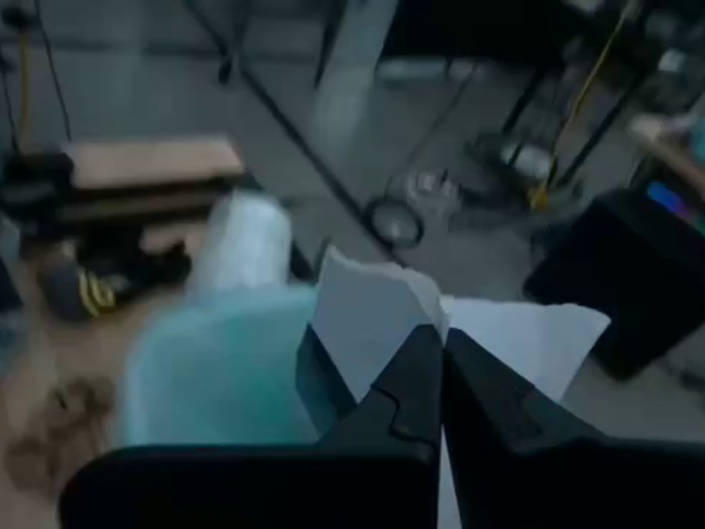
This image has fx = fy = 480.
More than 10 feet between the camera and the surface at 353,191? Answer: No
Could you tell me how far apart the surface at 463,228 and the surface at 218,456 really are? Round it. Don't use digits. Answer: Eight feet
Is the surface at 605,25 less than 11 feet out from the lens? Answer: Yes
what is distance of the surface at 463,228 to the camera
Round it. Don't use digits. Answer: Seven feet
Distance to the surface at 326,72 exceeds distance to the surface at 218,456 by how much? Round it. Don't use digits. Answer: Nine feet
